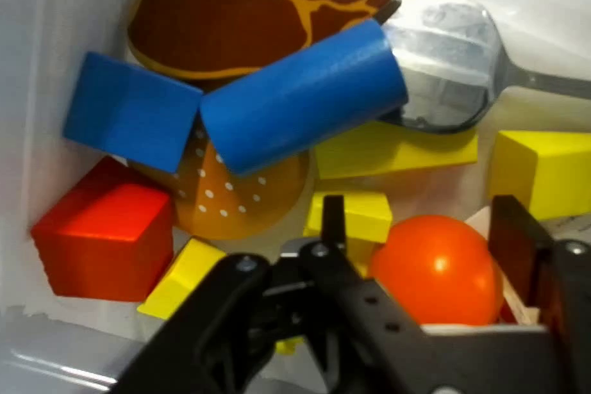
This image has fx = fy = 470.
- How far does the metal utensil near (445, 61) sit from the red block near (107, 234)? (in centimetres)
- 12.4 cm
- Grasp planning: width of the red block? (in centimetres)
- 5.2 cm
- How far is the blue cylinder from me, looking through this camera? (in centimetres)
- 13.5 cm
